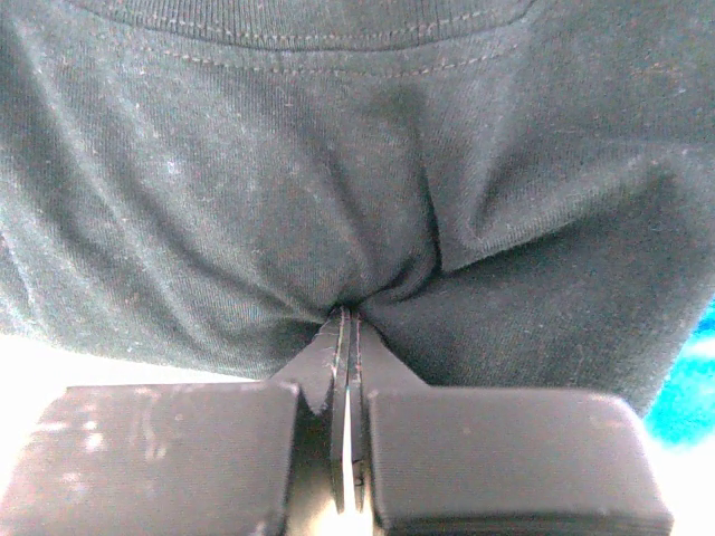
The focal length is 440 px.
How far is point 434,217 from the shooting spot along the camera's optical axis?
0.131 m

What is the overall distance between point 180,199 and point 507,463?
4.83 inches

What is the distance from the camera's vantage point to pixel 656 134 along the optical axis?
0.362 ft

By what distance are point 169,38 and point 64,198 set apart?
6.4 centimetres

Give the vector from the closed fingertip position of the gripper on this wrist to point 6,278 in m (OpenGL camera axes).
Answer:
(-0.124, 0.014, -0.006)

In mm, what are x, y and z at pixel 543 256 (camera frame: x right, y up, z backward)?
(51, 3, -122)

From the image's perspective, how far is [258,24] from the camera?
0.110 metres

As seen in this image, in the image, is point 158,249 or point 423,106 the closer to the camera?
point 423,106

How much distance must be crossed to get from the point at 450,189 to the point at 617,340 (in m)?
0.060

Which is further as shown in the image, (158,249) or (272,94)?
(158,249)

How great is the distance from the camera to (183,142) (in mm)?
123

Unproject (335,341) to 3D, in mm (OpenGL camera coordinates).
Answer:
(-6, -19, -111)

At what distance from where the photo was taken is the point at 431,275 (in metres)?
0.136

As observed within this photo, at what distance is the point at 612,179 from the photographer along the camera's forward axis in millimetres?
109

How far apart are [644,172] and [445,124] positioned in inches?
2.00

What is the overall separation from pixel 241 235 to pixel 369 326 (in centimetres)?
4.7

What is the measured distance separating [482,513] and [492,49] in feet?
0.366

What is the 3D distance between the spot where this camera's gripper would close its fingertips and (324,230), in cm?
3.5

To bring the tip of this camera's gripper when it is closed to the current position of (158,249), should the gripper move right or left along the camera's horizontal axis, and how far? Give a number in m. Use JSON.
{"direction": "left", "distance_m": 0.060}

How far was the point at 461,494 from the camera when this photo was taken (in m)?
0.030

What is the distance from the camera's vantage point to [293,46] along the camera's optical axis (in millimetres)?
112

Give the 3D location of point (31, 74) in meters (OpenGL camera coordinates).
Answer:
(-0.092, 0.055, -0.122)

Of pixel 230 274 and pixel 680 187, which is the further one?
pixel 230 274

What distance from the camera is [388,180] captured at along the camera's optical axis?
0.414 feet
